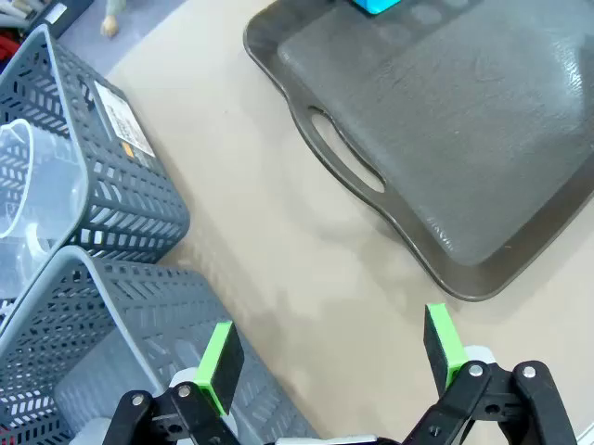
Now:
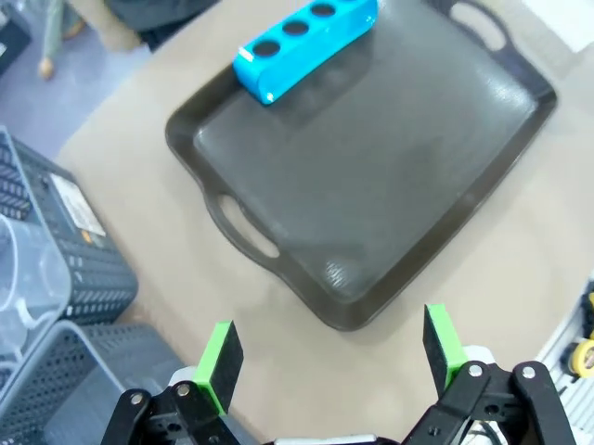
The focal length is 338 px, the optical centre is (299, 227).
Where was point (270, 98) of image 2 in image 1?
[376, 8]
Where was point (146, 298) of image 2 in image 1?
[198, 237]
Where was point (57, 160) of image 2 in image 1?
[105, 76]
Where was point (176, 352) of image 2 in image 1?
[230, 310]
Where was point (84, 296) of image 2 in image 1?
[108, 217]
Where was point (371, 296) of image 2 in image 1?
[496, 259]
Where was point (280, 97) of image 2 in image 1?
[389, 8]
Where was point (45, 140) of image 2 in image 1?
hidden
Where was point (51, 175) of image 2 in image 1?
[95, 83]
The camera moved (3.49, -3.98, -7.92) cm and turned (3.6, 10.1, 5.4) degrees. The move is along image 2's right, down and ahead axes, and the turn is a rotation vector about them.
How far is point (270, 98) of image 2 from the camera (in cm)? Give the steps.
Same point in image 1: (376, 8)
Lens distortion: too large to triangulate
Depth ≈ 33.8 cm
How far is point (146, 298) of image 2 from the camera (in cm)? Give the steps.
Same point in image 1: (198, 237)
Lens distortion: too large to triangulate
Depth ≈ 33.4 cm
